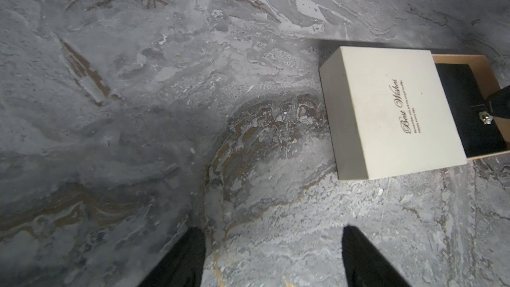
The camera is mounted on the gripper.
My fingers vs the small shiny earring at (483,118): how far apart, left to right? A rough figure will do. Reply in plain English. Should be 19 centimetres to the right.
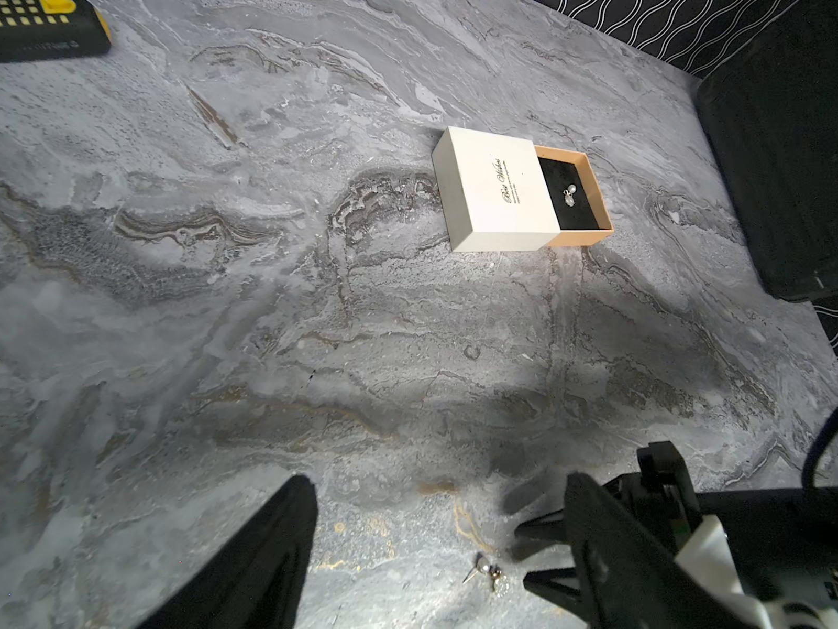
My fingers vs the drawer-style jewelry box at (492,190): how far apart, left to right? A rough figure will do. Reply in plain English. Should be 4 centimetres to the right.
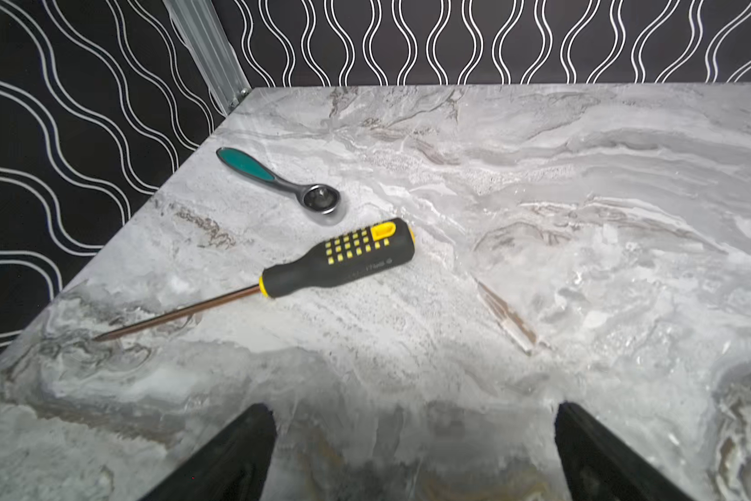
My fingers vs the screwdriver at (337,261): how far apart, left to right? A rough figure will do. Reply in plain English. Should be 5 centimetres to the left.
